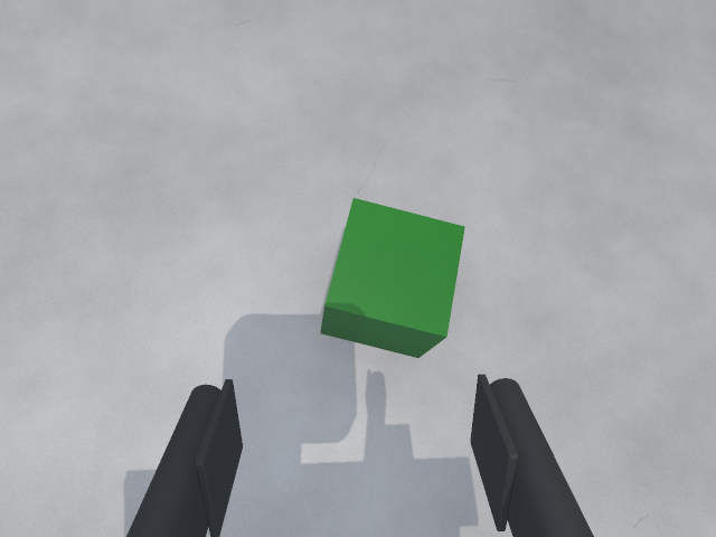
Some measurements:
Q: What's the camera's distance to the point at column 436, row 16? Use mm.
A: 260 mm
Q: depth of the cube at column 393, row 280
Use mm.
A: 161 mm
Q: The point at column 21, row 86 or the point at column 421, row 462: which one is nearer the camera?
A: the point at column 421, row 462
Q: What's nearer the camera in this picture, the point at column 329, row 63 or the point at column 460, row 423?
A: the point at column 460, row 423
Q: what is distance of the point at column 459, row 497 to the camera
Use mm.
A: 178 mm
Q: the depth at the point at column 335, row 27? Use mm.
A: 250 mm
